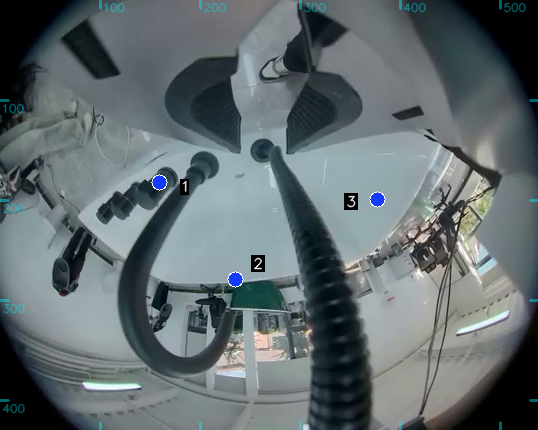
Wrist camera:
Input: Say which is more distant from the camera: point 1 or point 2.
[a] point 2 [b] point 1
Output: [a] point 2
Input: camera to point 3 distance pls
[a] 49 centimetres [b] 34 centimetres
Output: [a] 49 centimetres
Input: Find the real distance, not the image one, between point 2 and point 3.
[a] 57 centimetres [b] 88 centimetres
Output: [b] 88 centimetres
